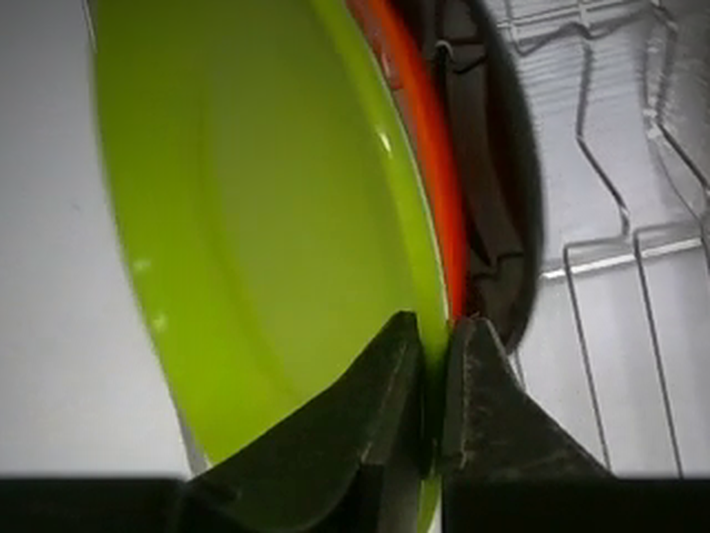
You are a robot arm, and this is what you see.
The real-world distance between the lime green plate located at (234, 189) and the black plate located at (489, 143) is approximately nine centimetres.
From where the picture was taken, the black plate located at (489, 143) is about twenty-seven centimetres away.
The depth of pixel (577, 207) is thirty-nine centimetres.
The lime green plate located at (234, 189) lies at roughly twenty-three centimetres from the camera.
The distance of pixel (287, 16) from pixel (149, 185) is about eight centimetres.
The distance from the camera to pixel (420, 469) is thirteen centimetres.
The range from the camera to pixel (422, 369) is thirteen centimetres.
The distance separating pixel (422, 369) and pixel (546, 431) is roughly four centimetres.
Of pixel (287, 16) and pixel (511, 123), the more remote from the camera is pixel (511, 123).
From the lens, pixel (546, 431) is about nine centimetres away.
